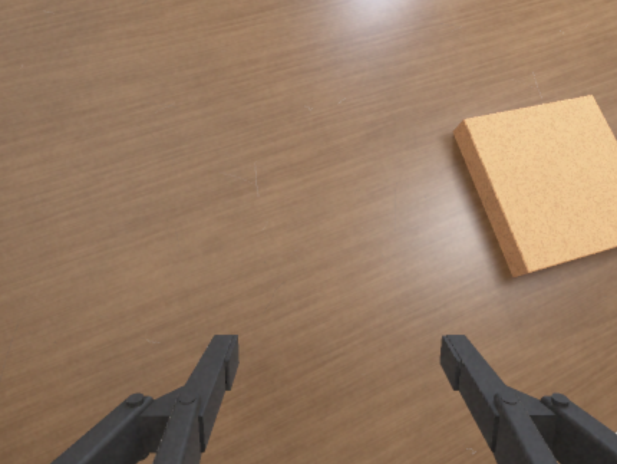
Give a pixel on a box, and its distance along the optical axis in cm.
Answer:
[554,183], 31.4 cm

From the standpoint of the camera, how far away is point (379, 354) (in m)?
0.282

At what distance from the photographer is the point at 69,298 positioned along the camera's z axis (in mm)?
268

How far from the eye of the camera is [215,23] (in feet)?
1.120

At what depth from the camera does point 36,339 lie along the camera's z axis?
0.851ft

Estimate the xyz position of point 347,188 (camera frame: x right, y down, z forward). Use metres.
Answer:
(0.030, -0.033, 0.314)

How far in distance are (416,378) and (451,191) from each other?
0.473 feet

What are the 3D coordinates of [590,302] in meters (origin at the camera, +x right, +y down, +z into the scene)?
(0.217, 0.054, 0.312)

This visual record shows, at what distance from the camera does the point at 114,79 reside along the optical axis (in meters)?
0.315

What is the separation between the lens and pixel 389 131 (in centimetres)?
33.3

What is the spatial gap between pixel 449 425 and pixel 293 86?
0.275m

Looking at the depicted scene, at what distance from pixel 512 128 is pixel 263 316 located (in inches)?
9.62

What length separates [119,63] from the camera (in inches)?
12.59

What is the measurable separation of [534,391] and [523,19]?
337 mm

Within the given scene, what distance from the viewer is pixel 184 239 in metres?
0.288
